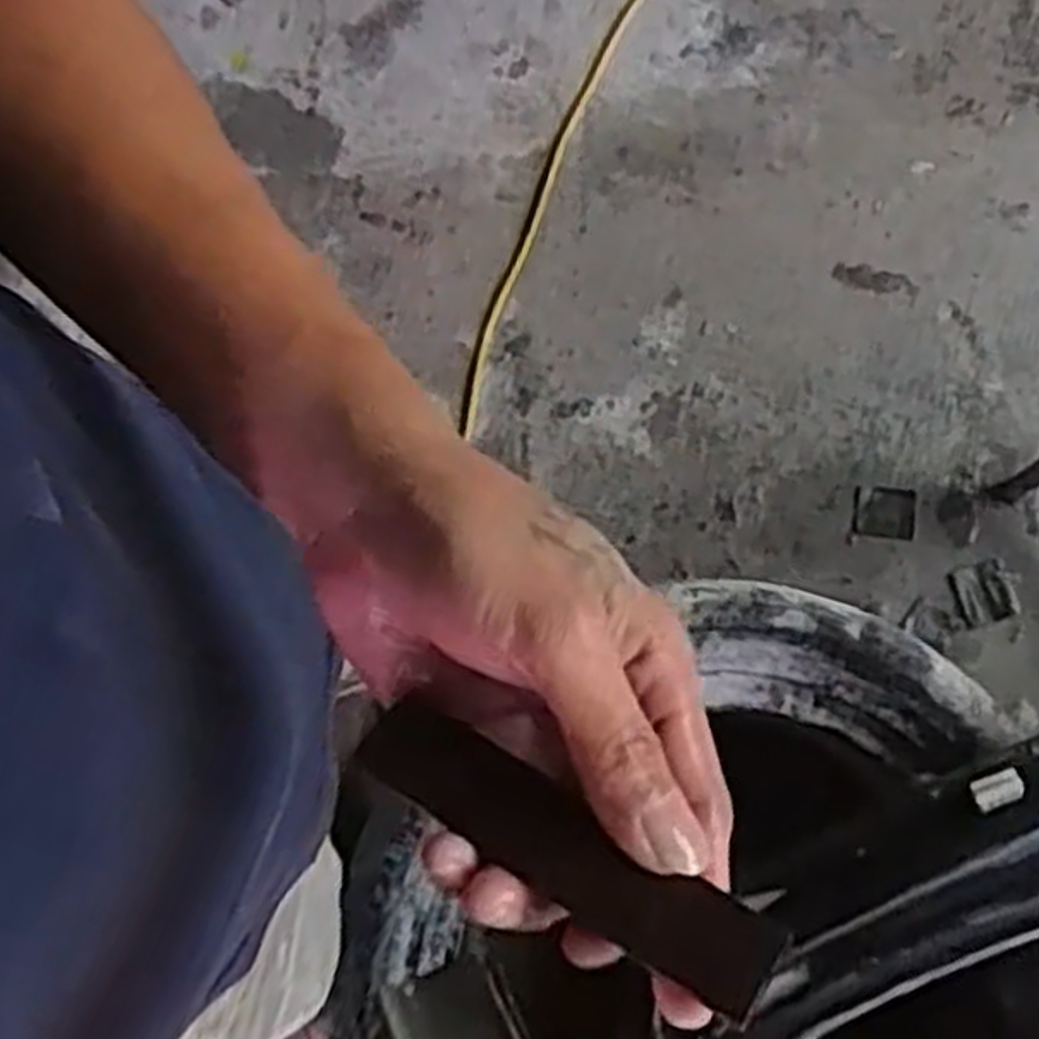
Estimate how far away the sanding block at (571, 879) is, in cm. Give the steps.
Edges: (372, 727), (767, 984)
True size ≈ 11.6 cm
Size in the image = √((767 - 372)² + (984 - 727)²) = 471 px
Focal length ≈ 1190 px
Distance = focal length × true size / size in the image = 1190 × 11.6 / 471 = 29.3 cm
